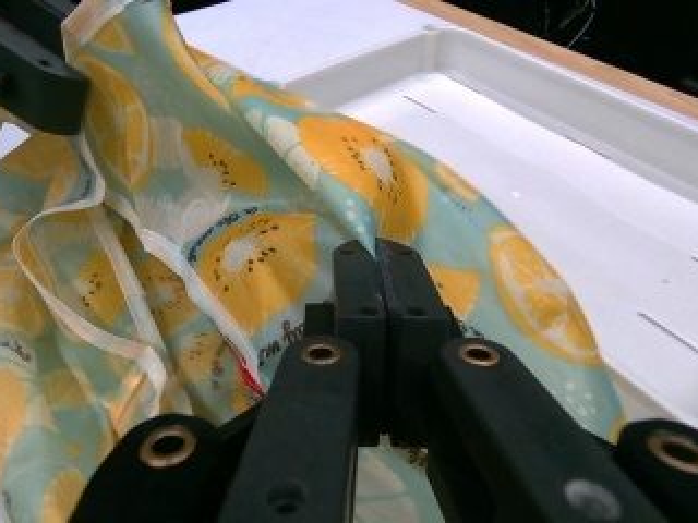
**Question:** Please report the distance between the lens and the cloth at (251, 177). (Unit: millimetres)
**Answer:** 146 millimetres.

**Question:** how much further is the surface at (618, 212) than the surface at (638, 325) from the cam
(Unit: millimetres)
**Answer:** 58 millimetres.

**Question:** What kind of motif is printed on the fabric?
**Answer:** Slices of fruit

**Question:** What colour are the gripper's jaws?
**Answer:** Black

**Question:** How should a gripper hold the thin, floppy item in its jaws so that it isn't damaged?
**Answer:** Pinch a fold of it firmly but gently, and lift slowly so it doesn't snag or tear.

